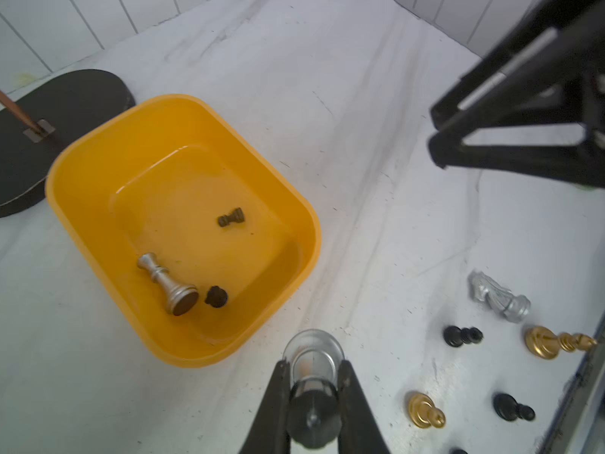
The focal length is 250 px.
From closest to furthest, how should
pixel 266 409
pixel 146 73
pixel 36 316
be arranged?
pixel 266 409 → pixel 36 316 → pixel 146 73

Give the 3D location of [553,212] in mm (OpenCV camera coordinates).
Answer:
(310, -17, 308)

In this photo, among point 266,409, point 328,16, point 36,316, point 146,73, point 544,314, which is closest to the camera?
point 266,409

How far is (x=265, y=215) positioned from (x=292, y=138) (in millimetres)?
108

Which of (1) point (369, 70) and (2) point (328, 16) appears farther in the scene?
(2) point (328, 16)

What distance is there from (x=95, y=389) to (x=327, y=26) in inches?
20.67

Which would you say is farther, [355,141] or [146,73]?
[146,73]

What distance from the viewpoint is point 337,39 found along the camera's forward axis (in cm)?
40.3

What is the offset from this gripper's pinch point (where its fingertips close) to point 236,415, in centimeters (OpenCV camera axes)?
(-5.9, 10.2, 12.7)

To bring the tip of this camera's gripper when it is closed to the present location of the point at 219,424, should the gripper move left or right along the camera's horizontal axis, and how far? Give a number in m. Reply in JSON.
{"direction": "left", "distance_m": 0.072}

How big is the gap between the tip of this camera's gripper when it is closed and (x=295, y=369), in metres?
0.004

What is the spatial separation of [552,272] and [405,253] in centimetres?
16.7

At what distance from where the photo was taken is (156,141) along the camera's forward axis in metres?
0.300

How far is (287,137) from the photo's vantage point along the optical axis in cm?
33.0

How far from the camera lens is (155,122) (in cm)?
28.8

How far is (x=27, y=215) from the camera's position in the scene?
0.277 m

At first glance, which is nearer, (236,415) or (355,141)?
(236,415)

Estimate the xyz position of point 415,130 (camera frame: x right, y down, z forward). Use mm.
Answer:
(154, -122, 344)

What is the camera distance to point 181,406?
223mm

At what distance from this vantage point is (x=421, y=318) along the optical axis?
0.258 meters

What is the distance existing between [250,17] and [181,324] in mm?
435

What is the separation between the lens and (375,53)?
15.58 inches

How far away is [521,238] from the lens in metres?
0.294

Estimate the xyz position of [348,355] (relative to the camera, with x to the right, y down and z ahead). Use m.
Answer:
(0.045, 0.115, 0.243)

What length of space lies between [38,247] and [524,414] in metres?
0.474

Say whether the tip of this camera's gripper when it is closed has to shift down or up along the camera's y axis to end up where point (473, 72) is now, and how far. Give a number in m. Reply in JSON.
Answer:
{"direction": "up", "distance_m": 0.128}

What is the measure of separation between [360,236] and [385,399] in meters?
0.148
